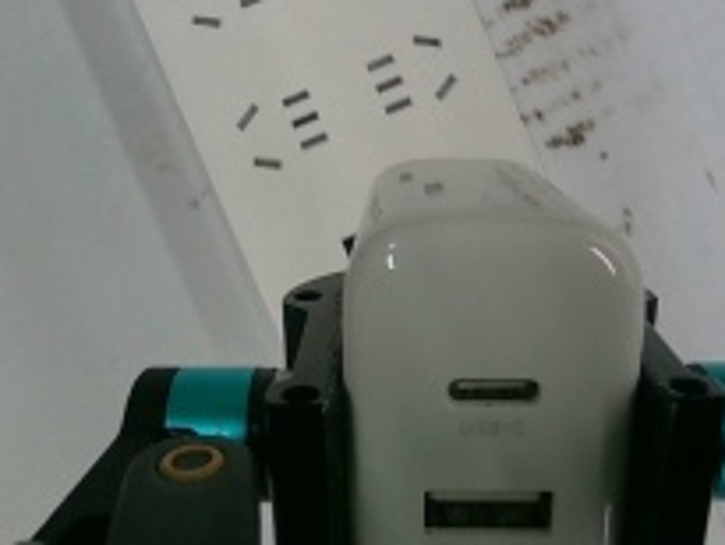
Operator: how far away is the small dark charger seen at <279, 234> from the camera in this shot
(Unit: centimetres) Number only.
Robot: Small dark charger not visible.
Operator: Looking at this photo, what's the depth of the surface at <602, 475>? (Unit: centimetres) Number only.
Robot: 8.2
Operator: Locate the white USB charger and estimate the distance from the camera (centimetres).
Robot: <486, 412>, 8.0 centimetres
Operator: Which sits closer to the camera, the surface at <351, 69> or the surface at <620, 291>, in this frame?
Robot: surface at <620, 291>
